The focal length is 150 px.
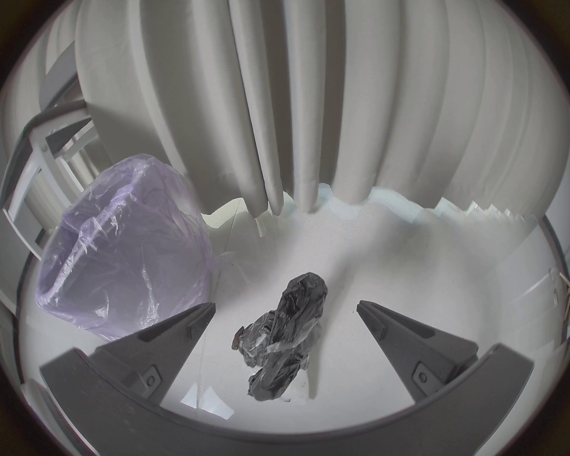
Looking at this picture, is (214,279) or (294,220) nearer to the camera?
(214,279)

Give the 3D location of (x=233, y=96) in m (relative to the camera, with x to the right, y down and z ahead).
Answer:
(-0.073, -0.189, 0.170)

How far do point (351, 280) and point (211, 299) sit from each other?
0.923 ft

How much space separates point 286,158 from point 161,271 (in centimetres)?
27.5

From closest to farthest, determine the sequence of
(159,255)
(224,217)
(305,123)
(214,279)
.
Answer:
(159,255), (305,123), (214,279), (224,217)

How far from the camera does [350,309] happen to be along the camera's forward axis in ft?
0.79

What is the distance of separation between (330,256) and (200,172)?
33.3cm

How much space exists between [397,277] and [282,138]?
0.36 meters

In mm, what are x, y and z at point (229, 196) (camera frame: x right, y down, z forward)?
(-145, -85, 389)

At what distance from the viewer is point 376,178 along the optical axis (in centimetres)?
36.0

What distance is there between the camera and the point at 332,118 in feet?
0.85

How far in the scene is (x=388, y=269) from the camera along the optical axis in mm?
278

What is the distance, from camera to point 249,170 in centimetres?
26.8

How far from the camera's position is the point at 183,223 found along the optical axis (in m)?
0.17

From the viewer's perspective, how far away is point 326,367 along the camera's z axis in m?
0.18

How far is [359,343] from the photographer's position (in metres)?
0.20

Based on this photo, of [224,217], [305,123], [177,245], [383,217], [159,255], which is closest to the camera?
[159,255]

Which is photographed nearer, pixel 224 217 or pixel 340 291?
pixel 340 291

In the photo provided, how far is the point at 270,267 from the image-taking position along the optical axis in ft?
1.03

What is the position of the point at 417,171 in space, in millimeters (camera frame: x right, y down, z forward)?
(323, -140, 285)

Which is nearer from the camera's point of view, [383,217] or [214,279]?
[214,279]

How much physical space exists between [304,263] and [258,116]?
27.5 centimetres

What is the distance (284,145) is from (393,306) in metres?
0.36
